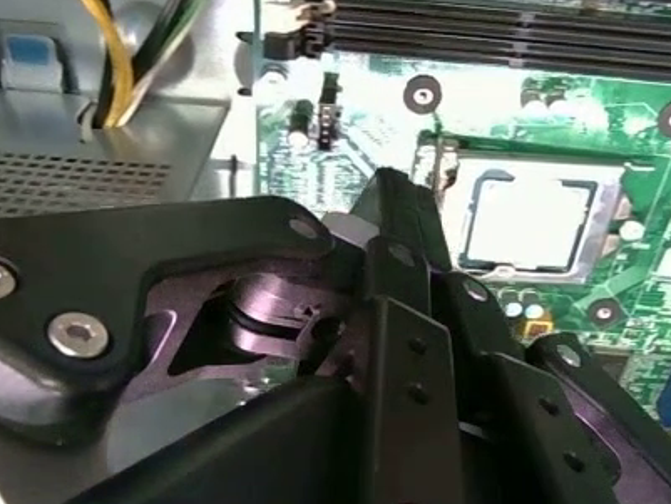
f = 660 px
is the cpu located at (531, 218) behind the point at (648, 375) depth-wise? no
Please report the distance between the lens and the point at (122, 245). 0.087 meters
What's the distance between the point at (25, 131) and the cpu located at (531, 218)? 0.155 meters
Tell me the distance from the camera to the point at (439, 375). 0.089 meters
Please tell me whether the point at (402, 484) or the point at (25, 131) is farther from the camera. the point at (25, 131)
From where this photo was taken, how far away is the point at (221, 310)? 0.112 meters
